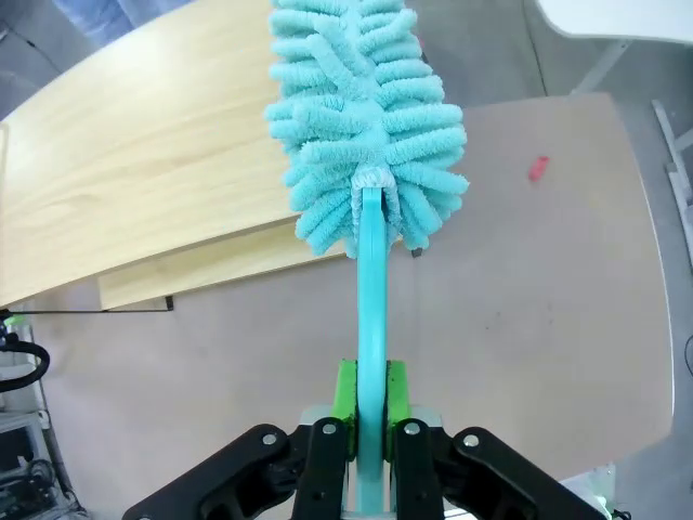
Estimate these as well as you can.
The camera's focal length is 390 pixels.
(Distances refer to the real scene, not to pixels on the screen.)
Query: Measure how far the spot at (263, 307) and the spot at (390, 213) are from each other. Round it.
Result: Around 46 centimeters.
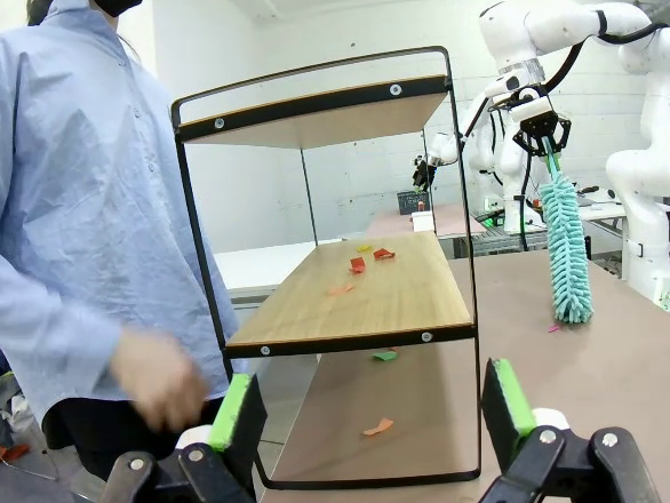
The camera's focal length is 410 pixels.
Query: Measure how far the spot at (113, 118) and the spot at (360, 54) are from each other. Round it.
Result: Around 325 centimeters.
